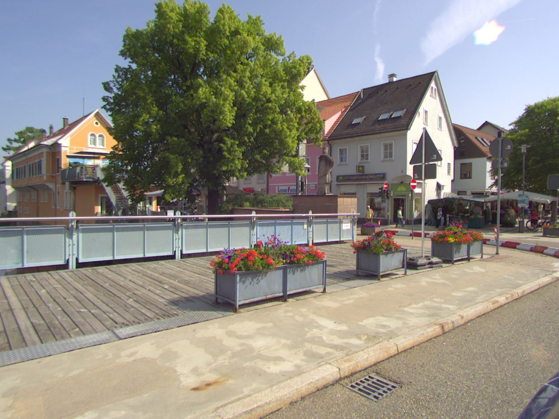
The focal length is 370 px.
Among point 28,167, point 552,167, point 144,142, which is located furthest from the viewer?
point 28,167

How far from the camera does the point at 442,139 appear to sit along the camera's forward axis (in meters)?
35.8

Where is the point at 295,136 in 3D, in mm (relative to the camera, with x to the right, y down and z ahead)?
(803, -3690, 19301)

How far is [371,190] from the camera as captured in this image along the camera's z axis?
32.6m

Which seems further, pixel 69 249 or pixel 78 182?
pixel 78 182

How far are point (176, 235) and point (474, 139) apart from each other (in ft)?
131

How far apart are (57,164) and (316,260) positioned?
4195 cm

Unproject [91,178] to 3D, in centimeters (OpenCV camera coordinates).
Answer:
(-1651, -264, 3144)

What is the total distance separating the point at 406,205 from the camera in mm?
35519

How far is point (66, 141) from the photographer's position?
39962 millimetres

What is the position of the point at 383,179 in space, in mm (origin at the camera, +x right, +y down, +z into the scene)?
(8749, -2446, 31547)

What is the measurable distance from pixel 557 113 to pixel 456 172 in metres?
14.4

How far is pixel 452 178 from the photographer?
38066mm

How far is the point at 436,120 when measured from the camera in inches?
1357

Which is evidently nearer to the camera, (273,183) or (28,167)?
(273,183)

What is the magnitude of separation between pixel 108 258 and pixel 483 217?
28109 mm

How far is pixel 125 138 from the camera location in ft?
66.7

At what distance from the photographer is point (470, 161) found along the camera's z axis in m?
40.7

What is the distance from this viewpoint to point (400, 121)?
31.5 meters

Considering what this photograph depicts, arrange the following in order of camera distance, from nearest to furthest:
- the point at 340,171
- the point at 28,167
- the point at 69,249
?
the point at 69,249, the point at 340,171, the point at 28,167

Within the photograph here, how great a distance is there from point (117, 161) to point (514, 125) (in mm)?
30291

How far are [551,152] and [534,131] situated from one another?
3101 millimetres

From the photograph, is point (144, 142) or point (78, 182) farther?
point (78, 182)
